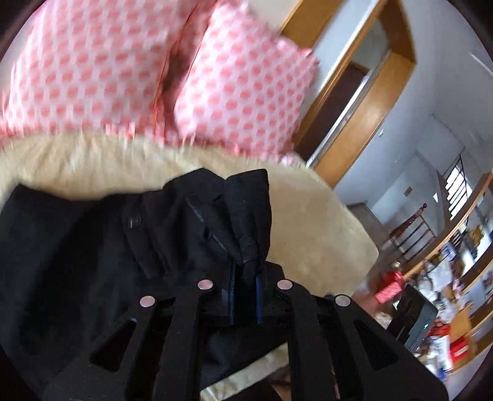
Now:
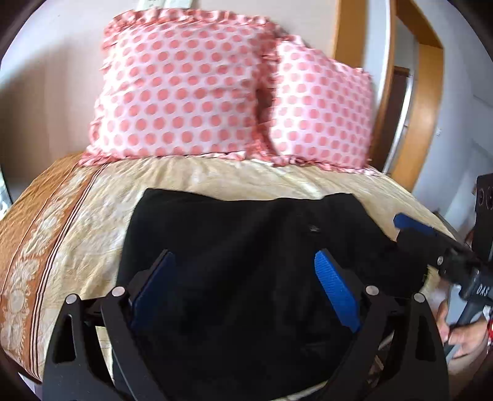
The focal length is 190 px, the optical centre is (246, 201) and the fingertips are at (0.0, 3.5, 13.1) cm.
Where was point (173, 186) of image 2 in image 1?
[48, 174]
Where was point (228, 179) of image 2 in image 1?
[105, 165]
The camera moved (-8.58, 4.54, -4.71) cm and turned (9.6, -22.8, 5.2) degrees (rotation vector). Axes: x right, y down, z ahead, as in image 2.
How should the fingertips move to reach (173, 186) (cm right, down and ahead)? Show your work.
Match in image 1: (48, 174)
Lens distortion: too large to triangulate
Depth by eye ≈ 31.9 cm
Right of the camera ≈ -12.9 cm
Down from the camera ≈ -2.7 cm
Offset = (right, down, depth) - fingertips = (-12.9, -2.7, 31.9) - (0.0, 3.5, 13.1) = (-12.9, -6.2, 18.8) cm
Between the fingers? no
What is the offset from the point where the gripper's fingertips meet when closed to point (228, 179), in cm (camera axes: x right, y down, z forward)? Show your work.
Match in image 1: (105, 165)
Lens distortion: too large to triangulate
Depth by eye ≈ 36.7 cm
Right of the camera = (x - centre x) × depth / focal length = (228 - 246) × 36.7 / 190 = -3.5 cm
Down from the camera = (y - centre y) × depth / focal length = (179 - 201) × 36.7 / 190 = -4.2 cm
Offset = (right, down, depth) - fingertips = (-3.5, -4.2, 36.7) - (0.0, 3.5, 13.1) = (-3.5, -7.7, 23.6) cm
Between the fingers? no
